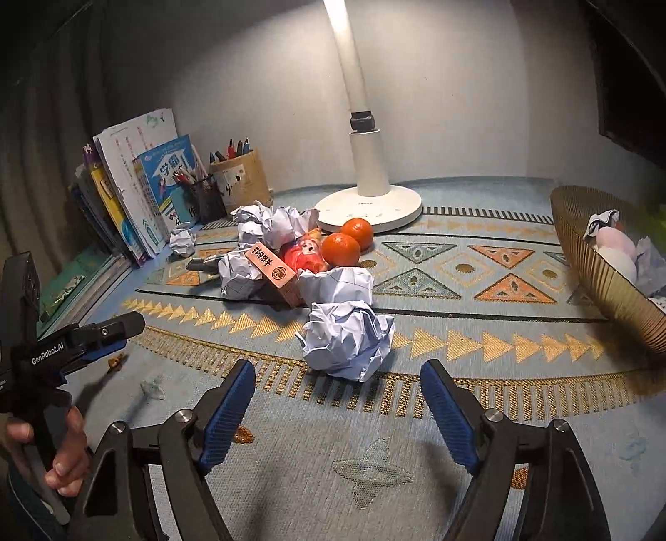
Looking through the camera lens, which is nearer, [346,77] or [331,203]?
[346,77]

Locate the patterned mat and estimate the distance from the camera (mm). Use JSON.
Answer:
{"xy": [423, 492], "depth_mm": 101}

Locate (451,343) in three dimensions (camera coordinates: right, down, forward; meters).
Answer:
(0.084, 0.035, 0.172)

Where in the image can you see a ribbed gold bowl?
(600, 266)

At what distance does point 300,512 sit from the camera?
103 millimetres

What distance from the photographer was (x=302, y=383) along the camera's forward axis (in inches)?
6.78

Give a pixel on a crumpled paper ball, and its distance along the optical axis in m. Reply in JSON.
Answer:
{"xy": [348, 339], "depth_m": 0.147}

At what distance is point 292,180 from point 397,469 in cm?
49.4

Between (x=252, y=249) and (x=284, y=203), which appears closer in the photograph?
(x=252, y=249)

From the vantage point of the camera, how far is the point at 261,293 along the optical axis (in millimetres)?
260

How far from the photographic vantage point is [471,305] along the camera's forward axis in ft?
0.637

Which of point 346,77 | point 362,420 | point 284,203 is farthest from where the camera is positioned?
point 284,203

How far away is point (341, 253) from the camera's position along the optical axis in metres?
0.240

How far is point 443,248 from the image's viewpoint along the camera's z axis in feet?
0.863

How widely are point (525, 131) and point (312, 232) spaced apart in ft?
1.278

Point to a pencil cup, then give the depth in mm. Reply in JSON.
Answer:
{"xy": [242, 179], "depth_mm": 401}

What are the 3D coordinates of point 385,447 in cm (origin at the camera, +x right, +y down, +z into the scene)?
(2.8, 8.8, 12.7)

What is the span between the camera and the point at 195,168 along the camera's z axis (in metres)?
0.461

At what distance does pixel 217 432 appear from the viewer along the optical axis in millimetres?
70

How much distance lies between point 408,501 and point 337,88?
0.505 meters

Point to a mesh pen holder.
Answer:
(204, 196)

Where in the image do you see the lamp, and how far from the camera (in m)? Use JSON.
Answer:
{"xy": [369, 167], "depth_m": 0.338}

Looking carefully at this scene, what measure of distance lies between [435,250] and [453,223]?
0.073 m
